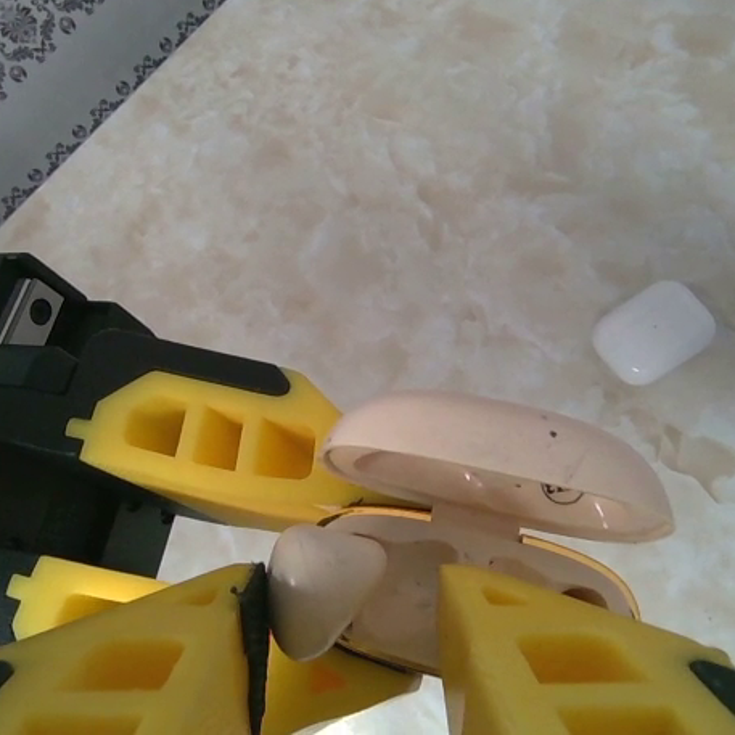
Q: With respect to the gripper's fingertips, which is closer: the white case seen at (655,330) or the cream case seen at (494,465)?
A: the cream case
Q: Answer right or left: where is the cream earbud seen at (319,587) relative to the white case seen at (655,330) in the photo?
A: left
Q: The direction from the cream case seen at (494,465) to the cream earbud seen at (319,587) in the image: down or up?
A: down
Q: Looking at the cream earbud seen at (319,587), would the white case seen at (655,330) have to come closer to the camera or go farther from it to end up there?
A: closer
